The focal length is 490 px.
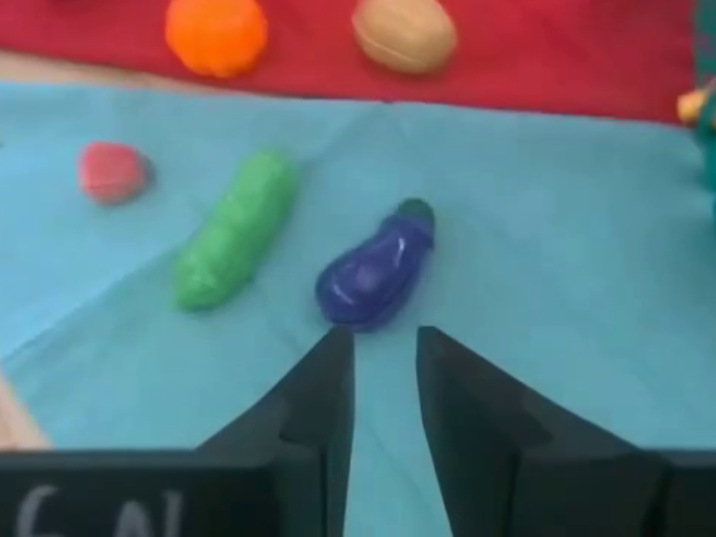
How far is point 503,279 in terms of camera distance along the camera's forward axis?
0.771 ft

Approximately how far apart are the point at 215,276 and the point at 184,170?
74 mm

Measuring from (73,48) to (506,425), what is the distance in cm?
32.2

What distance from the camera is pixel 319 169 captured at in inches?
10.05

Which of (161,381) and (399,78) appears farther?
(399,78)

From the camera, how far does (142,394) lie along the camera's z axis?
0.220 metres

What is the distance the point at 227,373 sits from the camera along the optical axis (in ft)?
0.728

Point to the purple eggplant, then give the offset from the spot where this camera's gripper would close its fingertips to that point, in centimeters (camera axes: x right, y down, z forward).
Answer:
[375, 269], offset (-0.1, -1.8, 10.1)

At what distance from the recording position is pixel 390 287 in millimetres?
211

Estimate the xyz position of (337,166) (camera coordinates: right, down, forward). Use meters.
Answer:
(-0.011, -0.054, 0.256)

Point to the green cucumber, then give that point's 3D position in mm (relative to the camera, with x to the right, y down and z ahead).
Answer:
(234, 228), at (-56, -18, 220)

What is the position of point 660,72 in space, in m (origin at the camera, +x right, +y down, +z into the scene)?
(0.170, -0.110, 0.272)

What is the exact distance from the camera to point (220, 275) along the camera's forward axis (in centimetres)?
21.8

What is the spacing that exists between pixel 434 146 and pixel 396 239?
0.229ft

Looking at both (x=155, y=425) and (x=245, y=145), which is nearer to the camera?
(x=155, y=425)

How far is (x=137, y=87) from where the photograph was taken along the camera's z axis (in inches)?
10.74

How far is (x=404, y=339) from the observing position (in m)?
0.226

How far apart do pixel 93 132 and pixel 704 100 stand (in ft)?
1.067

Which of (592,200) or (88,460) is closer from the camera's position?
(88,460)
